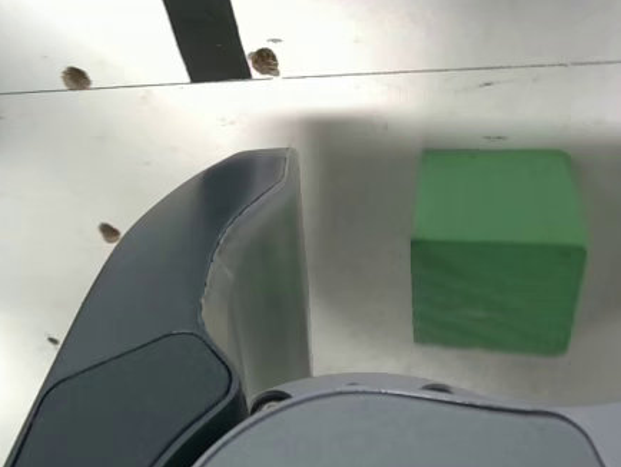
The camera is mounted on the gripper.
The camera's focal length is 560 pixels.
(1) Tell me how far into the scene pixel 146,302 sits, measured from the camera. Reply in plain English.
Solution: Pixel 146,302 has a depth from the camera of 81 millimetres.
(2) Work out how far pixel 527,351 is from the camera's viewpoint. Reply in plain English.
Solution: The scene depth at pixel 527,351 is 151 millimetres.
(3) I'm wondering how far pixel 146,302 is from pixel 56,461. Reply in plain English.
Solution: Taking depth into account, pixel 56,461 and pixel 146,302 are 24 millimetres apart.
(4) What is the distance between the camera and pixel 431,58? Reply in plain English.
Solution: Pixel 431,58 appears at a camera distance of 145 millimetres.
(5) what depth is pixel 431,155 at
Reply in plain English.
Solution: Pixel 431,155 appears at a camera distance of 161 millimetres.
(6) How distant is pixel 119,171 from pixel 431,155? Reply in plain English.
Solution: A straight line from pixel 431,155 to pixel 119,171 would be 108 millimetres long.
